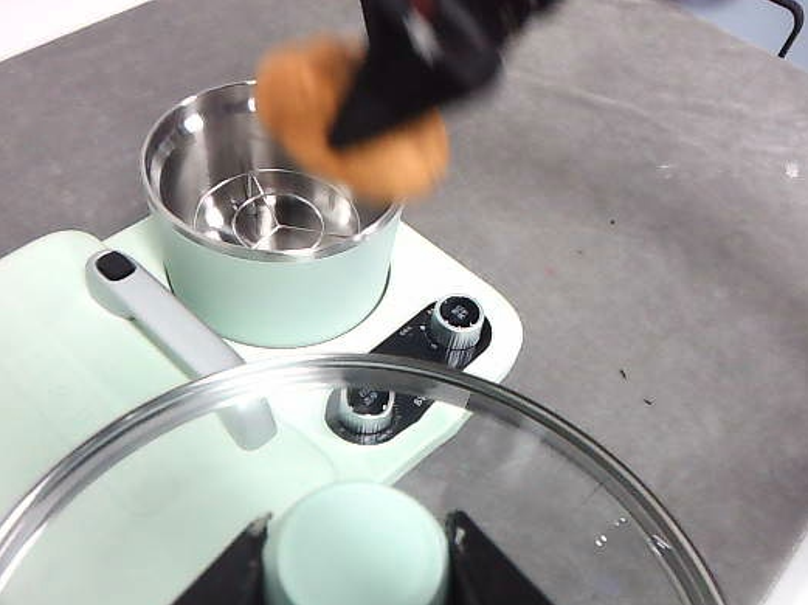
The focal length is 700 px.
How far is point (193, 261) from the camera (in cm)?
40.2
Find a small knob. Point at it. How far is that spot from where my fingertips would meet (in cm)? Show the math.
Where the fingertips would meet: at (363, 540), depth ≈ 12.3 cm
Small knob: at (458, 315), depth ≈ 45.1 cm
Ahead = object depth − fingertip depth = 45.1 − 12.3 = 32.8 cm
Right of the fingertips ≈ 6.3 cm
Down from the fingertips ≈ -6.5 cm
Total distance = √(ahead² + right² + down²) = √(32.8² + 6.3² + (-6.5)²) = 34.0 cm
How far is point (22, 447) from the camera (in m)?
0.362
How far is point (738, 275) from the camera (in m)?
0.596
